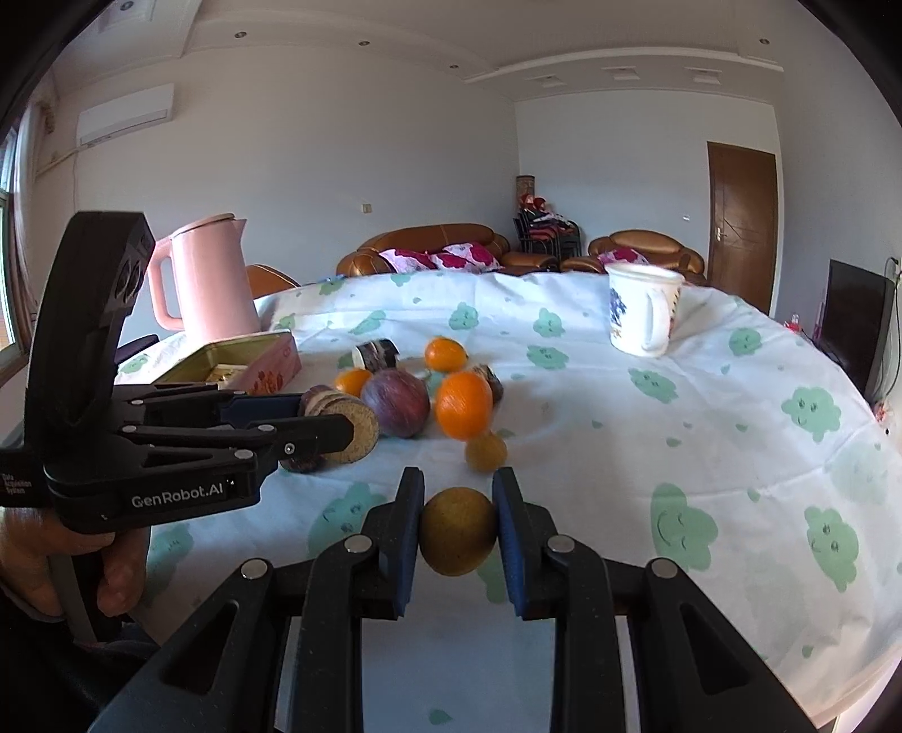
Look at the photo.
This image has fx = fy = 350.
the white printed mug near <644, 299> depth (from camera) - 32.6 centimetres
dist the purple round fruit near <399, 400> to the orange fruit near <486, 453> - 6.8 centimetres
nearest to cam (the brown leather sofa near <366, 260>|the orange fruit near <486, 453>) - The orange fruit
